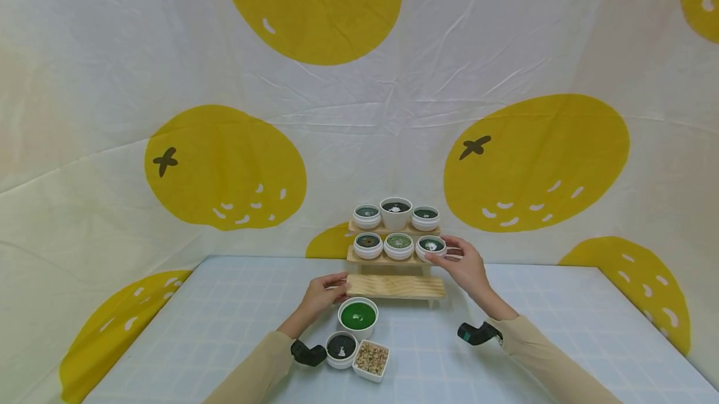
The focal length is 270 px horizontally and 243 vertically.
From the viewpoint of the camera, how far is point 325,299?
1.643 ft

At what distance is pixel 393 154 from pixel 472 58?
218 mm

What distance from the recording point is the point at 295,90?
0.472 metres

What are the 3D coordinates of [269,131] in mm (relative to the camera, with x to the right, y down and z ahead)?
(-173, -150, 515)

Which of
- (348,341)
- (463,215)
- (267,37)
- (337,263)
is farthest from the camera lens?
(337,263)

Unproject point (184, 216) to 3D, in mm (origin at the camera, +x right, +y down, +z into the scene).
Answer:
(-403, 37, 618)

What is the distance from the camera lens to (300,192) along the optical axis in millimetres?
605

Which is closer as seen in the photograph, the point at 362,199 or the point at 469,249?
the point at 469,249

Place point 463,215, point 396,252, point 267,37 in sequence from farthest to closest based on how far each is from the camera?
point 463,215, point 396,252, point 267,37

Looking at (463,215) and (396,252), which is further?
(463,215)

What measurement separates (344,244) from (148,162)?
0.454m

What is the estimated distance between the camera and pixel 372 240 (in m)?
0.569

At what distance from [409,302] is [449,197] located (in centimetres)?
26.9

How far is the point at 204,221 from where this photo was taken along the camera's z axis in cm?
64.4

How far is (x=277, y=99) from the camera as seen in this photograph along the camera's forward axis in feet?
1.570

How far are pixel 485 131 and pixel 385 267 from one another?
0.412 m

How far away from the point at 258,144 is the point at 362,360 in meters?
0.470

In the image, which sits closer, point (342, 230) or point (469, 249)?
point (469, 249)

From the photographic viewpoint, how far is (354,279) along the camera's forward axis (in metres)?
0.577

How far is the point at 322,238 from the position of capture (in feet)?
2.242

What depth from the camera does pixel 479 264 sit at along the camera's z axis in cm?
48.7

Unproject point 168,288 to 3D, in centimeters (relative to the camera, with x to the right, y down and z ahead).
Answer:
(-43.5, 22.0, 61.4)

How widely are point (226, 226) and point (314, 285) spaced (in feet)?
0.961
